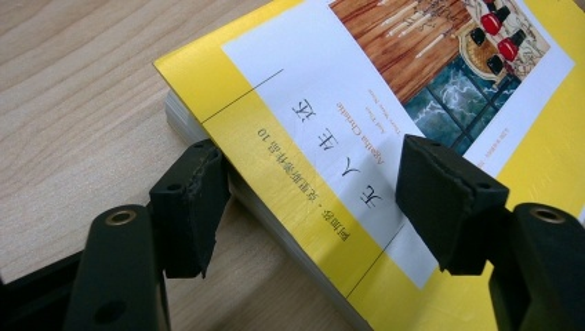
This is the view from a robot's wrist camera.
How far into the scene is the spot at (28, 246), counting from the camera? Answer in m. Maybe 0.094 m.
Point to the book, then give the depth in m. (359, 117), 0.104 m
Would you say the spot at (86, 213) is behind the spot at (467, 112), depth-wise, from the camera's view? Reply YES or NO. NO
